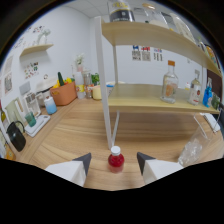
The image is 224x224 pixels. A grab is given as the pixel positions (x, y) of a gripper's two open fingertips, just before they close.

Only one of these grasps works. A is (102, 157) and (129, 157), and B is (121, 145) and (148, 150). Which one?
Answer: A

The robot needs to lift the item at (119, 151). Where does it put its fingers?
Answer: [[105, 156], [126, 158]]

